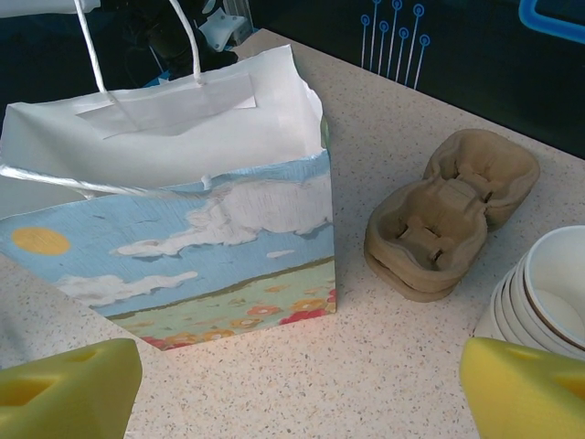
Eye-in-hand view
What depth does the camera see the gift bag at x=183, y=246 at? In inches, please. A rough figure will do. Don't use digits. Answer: Nine inches.
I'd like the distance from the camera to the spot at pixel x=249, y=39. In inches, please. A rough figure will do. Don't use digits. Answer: Thirty inches.
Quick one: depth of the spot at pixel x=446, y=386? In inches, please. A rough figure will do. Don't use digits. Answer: Fourteen inches.
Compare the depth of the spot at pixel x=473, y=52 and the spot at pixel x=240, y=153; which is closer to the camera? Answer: The spot at pixel x=240, y=153.
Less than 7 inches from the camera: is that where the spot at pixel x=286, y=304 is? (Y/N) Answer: N.
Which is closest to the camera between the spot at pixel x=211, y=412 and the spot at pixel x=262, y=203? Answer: The spot at pixel x=262, y=203.
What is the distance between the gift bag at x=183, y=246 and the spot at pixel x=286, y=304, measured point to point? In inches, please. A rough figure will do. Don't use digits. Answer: Six inches.
